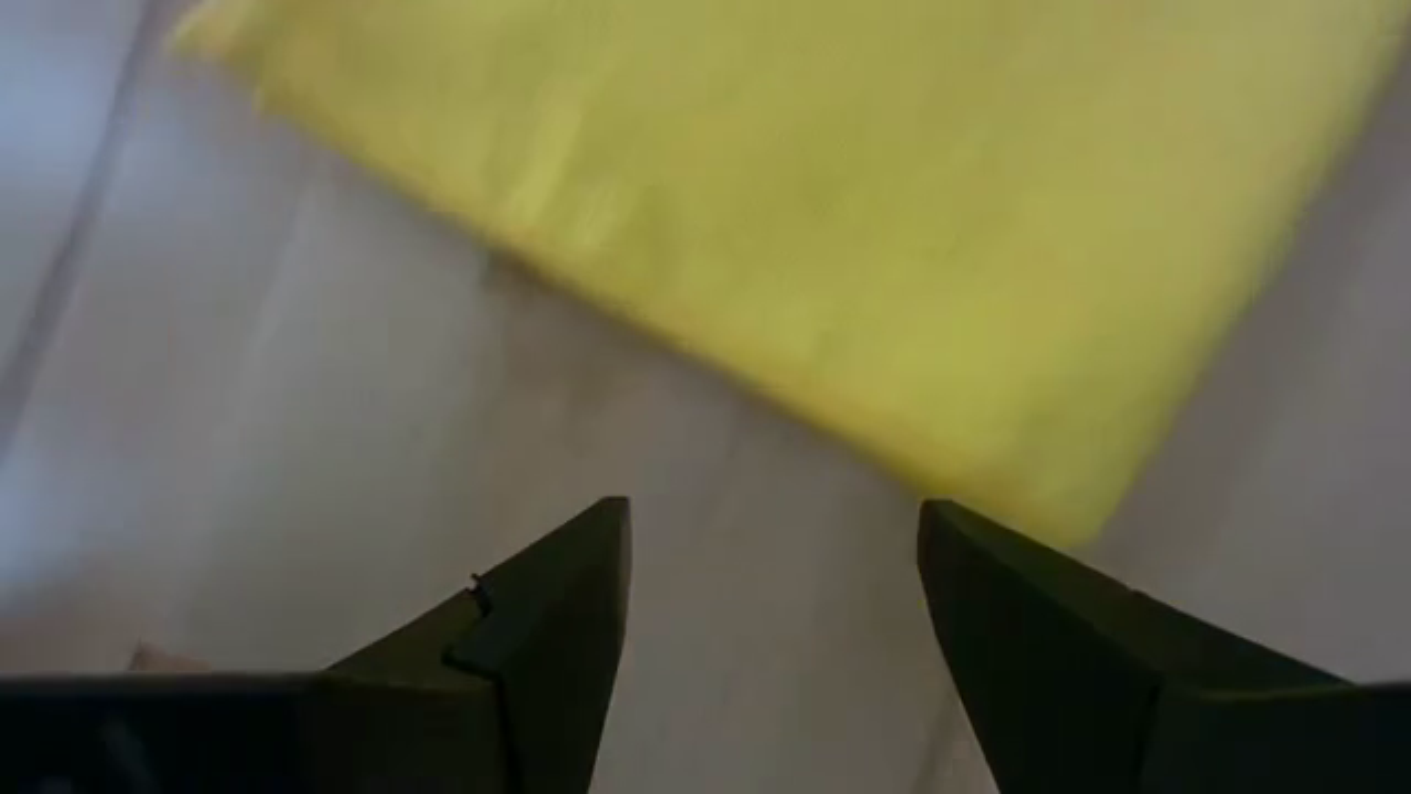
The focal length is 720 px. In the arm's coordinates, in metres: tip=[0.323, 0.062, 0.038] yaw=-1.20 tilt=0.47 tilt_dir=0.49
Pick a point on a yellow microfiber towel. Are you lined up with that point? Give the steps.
Yellow microfiber towel: at (938, 206)
Spot straight below the gripper: (772, 520)
Offset right in the image ≈ 0.034 m
Offset up in the image ≈ 0.063 m
Image right, in the arm's axes = (cos(yaw), sin(yaw)) = (cos(-1.20), sin(-1.20)) = (0.362, -0.932)
Image up, in the arm's axes = (-sin(yaw), cos(yaw)) = (0.932, 0.362)
Move = offset right × image right + offset up × image up = 0.034 × (0.362, -0.932) + 0.063 × (0.932, 0.362) = (0.071, -0.009) m
Target = tip + move = (0.323, 0.062) + (0.071, -0.009) = (0.394, 0.053) m
Distance to move = √(0.071² + (-0.009)²) = 0.072 m
Lined up (within 0.02 m)? 0.072 ≥ 0.02, so no
